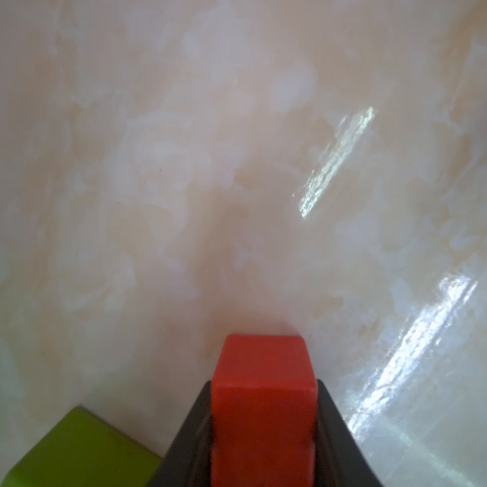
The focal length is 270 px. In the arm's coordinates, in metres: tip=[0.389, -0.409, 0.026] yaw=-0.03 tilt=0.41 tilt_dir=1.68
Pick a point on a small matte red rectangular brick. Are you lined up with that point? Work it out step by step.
Small matte red rectangular brick: pixel (262, 396)
Going straight down, the gripper lands at: (263, 392)
Gap right in the image ≈ 0.002 m
Gap up in the image ≈ 0.011 m
Image right, in the arm's axes = (cos(yaw), sin(yaw)) = (cos(-0.03), sin(-0.03)) = (1.000, -0.030)
Image up, in the arm's axes = (-sin(yaw), cos(yaw)) = (0.030, 1.000)
Move = gap right × image right + gap up × image up = 0.002 × (1.000, -0.030) + 0.011 × (0.030, 1.000) = (0.002, 0.011) m
Goal = tip + move = (0.389, -0.409) + (0.002, 0.011) = (0.391, -0.398) m
Length of the move = √(0.002² + 0.011²) = 0.011 m
Lined up (within 0.02 m)? 0.011 < 0.02, so yes
